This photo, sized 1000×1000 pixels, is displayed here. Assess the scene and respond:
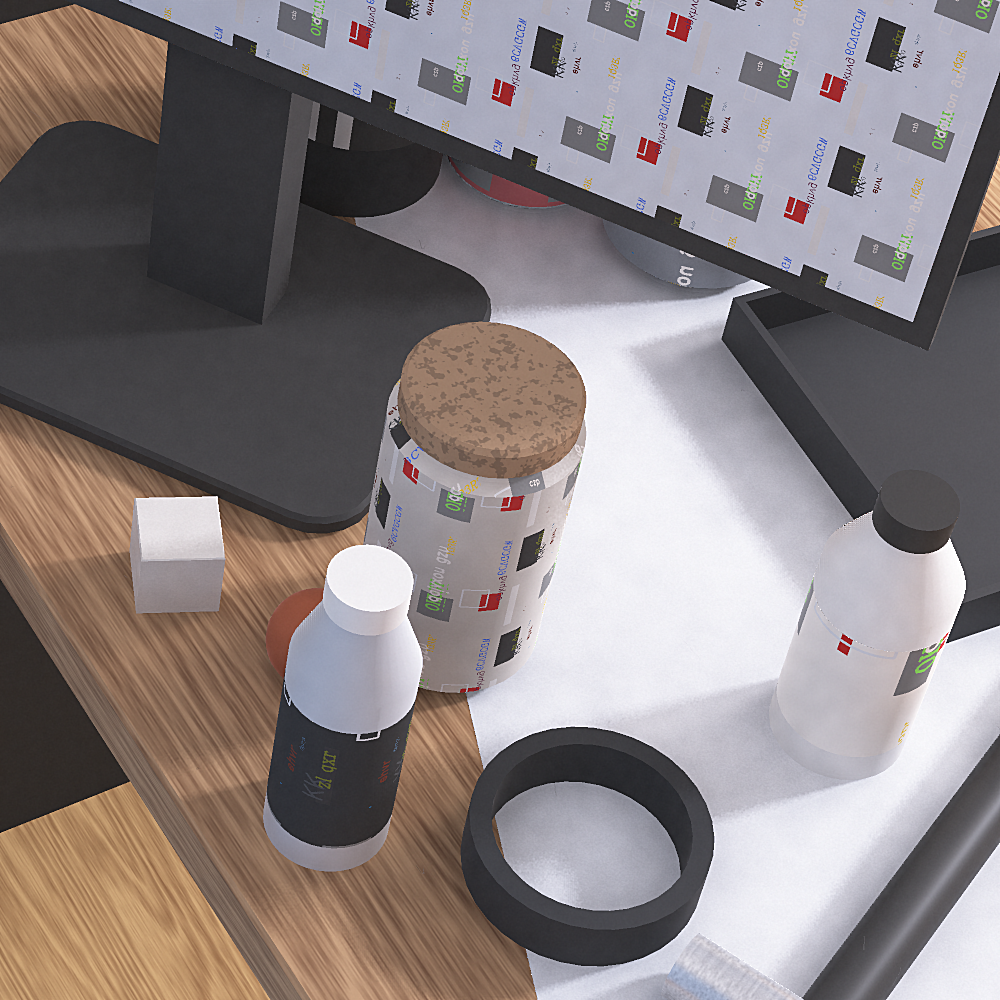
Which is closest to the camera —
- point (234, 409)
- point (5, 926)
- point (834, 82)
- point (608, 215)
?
point (834, 82)

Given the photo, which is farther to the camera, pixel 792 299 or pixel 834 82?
pixel 792 299

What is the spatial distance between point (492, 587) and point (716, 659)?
12.7cm

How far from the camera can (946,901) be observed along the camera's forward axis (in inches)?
46.22

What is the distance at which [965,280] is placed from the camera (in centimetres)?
143.2

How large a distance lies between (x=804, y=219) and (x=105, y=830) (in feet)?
3.81

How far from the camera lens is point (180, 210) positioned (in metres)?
1.31

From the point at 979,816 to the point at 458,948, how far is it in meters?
0.21

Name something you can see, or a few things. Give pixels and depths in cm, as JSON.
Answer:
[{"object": "bottle", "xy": [345, 715], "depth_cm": 109.7}]

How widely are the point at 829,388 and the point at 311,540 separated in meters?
0.25

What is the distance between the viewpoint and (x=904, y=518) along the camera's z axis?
3.751 feet

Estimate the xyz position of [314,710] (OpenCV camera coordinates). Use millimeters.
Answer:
(-65, 74, 1101)

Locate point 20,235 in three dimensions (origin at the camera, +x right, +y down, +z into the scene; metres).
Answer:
(-0.206, -0.114, 1.350)

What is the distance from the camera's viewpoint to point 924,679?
119.8 centimetres

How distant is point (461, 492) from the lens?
44.83 inches

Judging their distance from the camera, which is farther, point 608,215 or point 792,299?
point 792,299

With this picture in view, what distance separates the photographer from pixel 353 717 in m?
1.10

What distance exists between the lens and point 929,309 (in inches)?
46.02
